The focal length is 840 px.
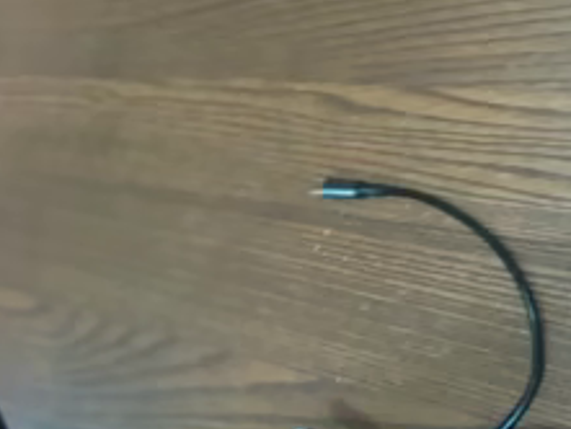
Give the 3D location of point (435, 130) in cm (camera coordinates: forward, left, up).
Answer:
(43.6, -8.0, 4.5)

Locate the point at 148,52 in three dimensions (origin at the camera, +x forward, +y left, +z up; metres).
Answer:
(0.589, 0.092, 0.112)

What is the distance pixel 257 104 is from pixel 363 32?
0.09 meters

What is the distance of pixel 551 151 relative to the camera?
394mm

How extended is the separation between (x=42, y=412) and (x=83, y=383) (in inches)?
1.84

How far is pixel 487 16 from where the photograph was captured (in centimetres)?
42.4

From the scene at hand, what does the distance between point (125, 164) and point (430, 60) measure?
0.24 m

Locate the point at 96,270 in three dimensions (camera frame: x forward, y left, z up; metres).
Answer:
(0.596, 0.125, -0.037)

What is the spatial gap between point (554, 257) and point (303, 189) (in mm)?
158

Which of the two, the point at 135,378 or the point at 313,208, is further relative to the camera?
the point at 135,378

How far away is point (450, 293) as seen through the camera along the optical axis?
421 mm

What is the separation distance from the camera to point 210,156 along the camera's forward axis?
54.0 cm

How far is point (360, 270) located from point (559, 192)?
0.393 feet

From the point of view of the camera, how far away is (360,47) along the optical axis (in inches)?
18.66

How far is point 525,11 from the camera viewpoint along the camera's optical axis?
1.344 ft

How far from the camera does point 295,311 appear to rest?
0.48 metres

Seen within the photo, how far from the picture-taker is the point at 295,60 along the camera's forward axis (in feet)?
1.65

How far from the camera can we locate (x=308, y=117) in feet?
1.61

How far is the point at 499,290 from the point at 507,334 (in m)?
0.02
